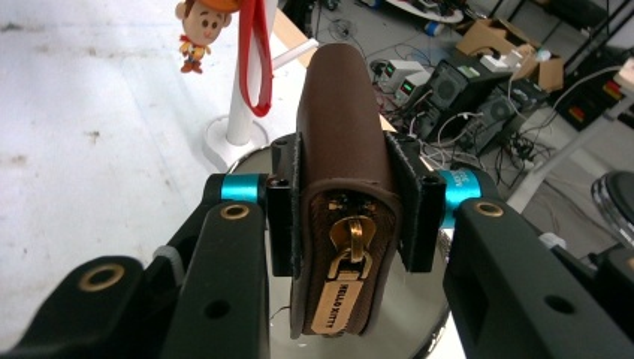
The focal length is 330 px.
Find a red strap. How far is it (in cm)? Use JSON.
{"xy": [251, 26], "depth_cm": 19.4}
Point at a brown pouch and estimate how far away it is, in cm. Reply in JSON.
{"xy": [349, 207], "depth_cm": 8.5}
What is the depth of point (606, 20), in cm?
221.8
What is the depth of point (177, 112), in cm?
30.6
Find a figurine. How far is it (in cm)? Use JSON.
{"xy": [204, 15], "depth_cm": 20.5}
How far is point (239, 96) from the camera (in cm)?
24.7
